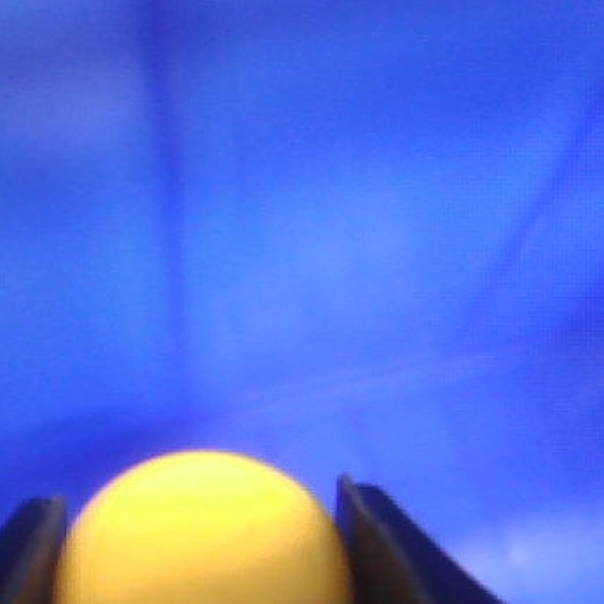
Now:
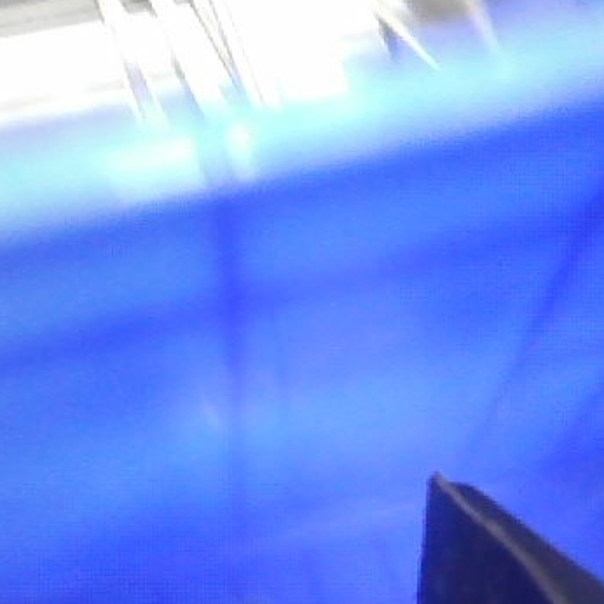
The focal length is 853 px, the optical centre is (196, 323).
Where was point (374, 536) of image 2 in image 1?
[347, 417]
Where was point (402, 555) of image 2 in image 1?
[381, 440]
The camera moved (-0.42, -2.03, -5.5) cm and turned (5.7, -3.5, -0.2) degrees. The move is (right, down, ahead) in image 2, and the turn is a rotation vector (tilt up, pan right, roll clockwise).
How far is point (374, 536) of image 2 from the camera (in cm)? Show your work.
In image 1: (347, 417)
Lens distortion: small
Corrected for the turn = (347, 417) rotated by (-5.7, 3.5, 0.2) degrees = (404, 507)
Disparity in x = 404 - 374 = 30 px
Pixels from centre = 404 - 196 = 208 px
Depth = (focal length × move right - pixels from centre × move ahead) / disparity = (853 × (-0.42) - 208 × (-5.5)) / 30 = (-358.26 - (-1144)) / 30 = 785.74 / 30 = 26.2 cm
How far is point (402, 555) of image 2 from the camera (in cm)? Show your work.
In image 1: (381, 440)
Lens distortion: small
Corrected for the turn = (381, 440) rotated by (-5.7, 3.5, 0.2) degrees = (440, 531)
Disparity in x = 440 - 402 = 38 px
Pixels from centre = 440 - 196 = 244 px
Depth = (focal length × move right - pixels from centre × move ahead) / disparity = (853 × (-0.42) - 244 × (-5.5)) / 38 = (-358.26 - (-1342)) / 38 = 983.74 / 38 = 25.9 cm
